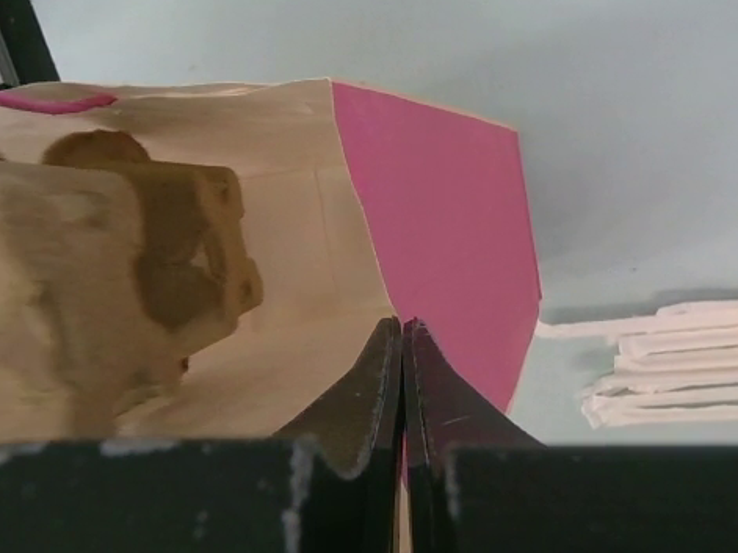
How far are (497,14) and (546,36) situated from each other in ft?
0.121

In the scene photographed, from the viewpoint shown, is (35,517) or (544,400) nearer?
(35,517)

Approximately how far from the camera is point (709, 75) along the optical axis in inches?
15.67

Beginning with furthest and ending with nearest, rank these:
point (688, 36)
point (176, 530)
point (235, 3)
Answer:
point (235, 3) → point (688, 36) → point (176, 530)

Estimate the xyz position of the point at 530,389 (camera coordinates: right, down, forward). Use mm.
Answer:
(115, 80, 431)

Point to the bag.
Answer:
(441, 242)

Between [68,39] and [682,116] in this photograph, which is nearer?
[682,116]

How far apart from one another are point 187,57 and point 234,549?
462 millimetres

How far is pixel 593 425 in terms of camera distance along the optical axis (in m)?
0.426

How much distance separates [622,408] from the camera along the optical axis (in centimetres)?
42.0

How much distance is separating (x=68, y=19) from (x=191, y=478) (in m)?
0.507

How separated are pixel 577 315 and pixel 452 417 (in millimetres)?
363

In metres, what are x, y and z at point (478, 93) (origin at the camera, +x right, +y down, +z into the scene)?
(0.076, -0.128, 0.419)

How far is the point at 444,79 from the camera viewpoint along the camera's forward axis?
42.1 cm

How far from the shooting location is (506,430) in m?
0.081

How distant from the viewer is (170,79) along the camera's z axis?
1.463 feet

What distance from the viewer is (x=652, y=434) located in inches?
16.65

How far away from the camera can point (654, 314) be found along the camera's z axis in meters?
0.416
